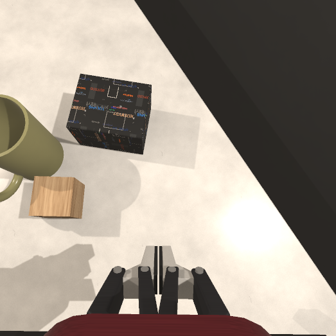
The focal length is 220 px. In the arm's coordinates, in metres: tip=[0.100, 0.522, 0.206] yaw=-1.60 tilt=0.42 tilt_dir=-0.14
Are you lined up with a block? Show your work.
Block: pixel (57, 197)
Spot straight below the gripper: (154, 244)
Gap right in the image ~ -0.106 m
Gap up in the image ~ 0.050 m
Image right, in the arm's axes = (cos(yaw), sin(yaw)) = (cos(-1.60), sin(-1.60)) = (-0.029, -1.000)
Image up, in the arm's axes = (-sin(yaw), cos(yaw)) = (1.000, -0.029)
Move = gap right * image right + gap up * image up = -0.106 * (-0.029, -1.000) + 0.050 * (1.000, -0.029) = (0.053, 0.105) m
Target = tip + move = (0.100, 0.522) + (0.053, 0.105) = (0.153, 0.627) m
Distance to move = sqrt(0.053**2 + 0.105**2) = 0.118 m
Lined up (within 0.02 m)? 0.118 >= 0.02, so no
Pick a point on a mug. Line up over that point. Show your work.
Mug: pixel (3, 134)
Spot straight below the gripper: (154, 244)
Gap right in the image ~ -0.179 m
Gap up in the image ~ 0.126 m
Image right, in the arm's axes = (cos(yaw), sin(yaw)) = (cos(-1.60), sin(-1.60)) = (-0.029, -1.000)
Image up, in the arm's axes = (-sin(yaw), cos(yaw)) = (1.000, -0.029)
Move = gap right * image right + gap up * image up = -0.179 * (-0.029, -1.000) + 0.126 * (1.000, -0.029) = (0.131, 0.175) m
Target = tip + move = (0.100, 0.522) + (0.131, 0.175) = (0.231, 0.697) m
Distance to move = sqrt(0.131**2 + 0.175**2) = 0.219 m
Lined up already (within 0.02 m)? 0.219 >= 0.02, so no
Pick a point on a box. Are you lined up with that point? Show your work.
Box: pixel (110, 114)
Spot straight below the gripper: (154, 244)
Gap right in the image ~ -0.051 m
Gap up in the image ~ 0.145 m
Image right, in the arm's axes = (cos(yaw), sin(yaw)) = (cos(-1.60), sin(-1.60)) = (-0.029, -1.000)
Image up, in the arm's axes = (-sin(yaw), cos(yaw)) = (1.000, -0.029)
Move = gap right * image right + gap up * image up = -0.051 * (-0.029, -1.000) + 0.145 * (1.000, -0.029) = (0.146, 0.047) m
Target = tip + move = (0.100, 0.522) + (0.146, 0.047) = (0.246, 0.569) m
Distance to move = sqrt(0.146**2 + 0.047**2) = 0.153 m
Lined up (within 0.02 m)? 0.153 >= 0.02, so no
